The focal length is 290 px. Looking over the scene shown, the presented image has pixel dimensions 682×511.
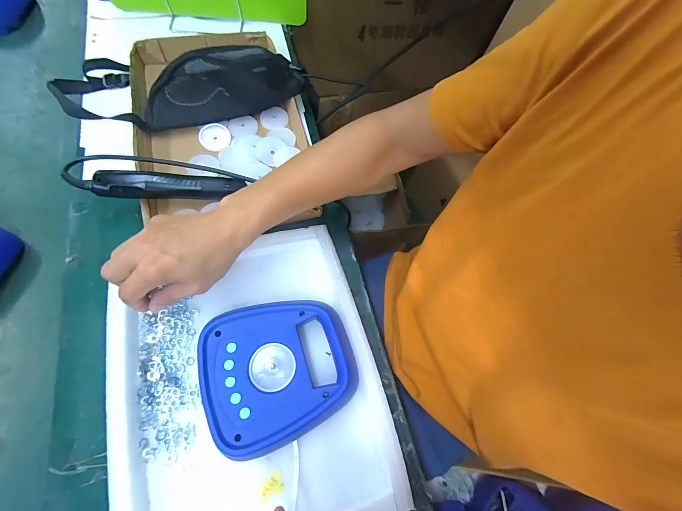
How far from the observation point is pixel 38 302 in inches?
15.58

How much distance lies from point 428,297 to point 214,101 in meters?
0.480

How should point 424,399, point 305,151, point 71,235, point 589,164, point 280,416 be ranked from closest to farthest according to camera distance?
point 589,164, point 280,416, point 305,151, point 71,235, point 424,399

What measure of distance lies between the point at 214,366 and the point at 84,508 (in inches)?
7.79

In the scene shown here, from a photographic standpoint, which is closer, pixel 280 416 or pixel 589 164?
pixel 589 164

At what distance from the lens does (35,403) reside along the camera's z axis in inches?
13.67

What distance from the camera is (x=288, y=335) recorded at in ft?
1.161

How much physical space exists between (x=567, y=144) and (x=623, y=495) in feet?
1.026

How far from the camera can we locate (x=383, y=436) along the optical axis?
1.142ft

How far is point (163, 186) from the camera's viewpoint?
42.5cm

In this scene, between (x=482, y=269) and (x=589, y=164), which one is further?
(x=482, y=269)

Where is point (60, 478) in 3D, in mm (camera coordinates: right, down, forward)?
(-307, 244, 322)

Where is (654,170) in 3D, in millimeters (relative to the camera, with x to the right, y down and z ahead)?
(200, -54, 188)

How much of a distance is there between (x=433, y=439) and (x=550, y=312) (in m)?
0.391

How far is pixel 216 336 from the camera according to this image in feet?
1.133

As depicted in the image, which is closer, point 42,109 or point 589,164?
point 589,164

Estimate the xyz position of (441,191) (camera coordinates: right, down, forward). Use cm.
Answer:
(40.2, -25.8, 117.5)

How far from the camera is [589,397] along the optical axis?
0.820 feet

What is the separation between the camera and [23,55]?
566 mm

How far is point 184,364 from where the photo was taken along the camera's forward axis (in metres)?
0.362

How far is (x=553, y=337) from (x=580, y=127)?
0.582 ft

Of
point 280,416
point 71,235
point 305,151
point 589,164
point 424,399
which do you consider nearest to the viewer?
point 589,164

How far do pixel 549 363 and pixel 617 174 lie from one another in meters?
0.175
